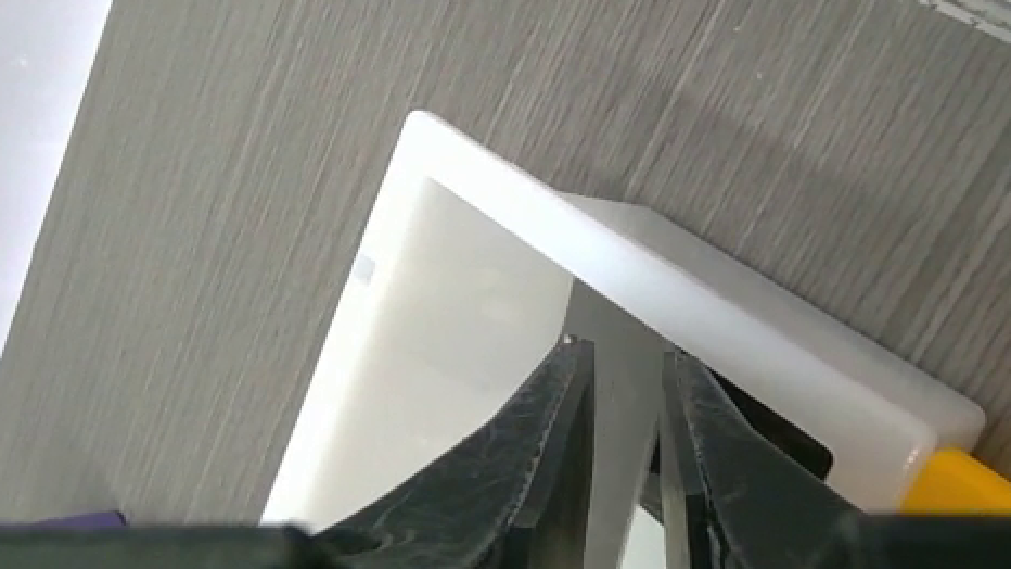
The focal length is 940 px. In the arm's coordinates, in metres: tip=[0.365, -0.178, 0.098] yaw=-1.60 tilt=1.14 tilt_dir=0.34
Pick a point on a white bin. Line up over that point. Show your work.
White bin: at (428, 309)
Going straight down, the gripper lands at: (849, 379)
Gap right in the picture ≈ -0.064 m
Gap up in the picture ≈ 0.014 m
Picture right, in the arm's axes = (cos(yaw), sin(yaw)) = (cos(-1.60), sin(-1.60)) = (-0.029, -1.000)
Picture up, in the arm's axes = (-sin(yaw), cos(yaw)) = (1.000, -0.029)
Move = gap right × picture right + gap up × picture up = -0.064 × (-0.029, -1.000) + 0.014 × (1.000, -0.029) = (0.016, 0.064) m
Goal = tip + move = (0.365, -0.178) + (0.016, 0.064) = (0.381, -0.114) m
Length of the move = √(0.016² + 0.064²) = 0.066 m
Lined up before the move (within 0.02 m)? 0.066 ≥ 0.02, so no
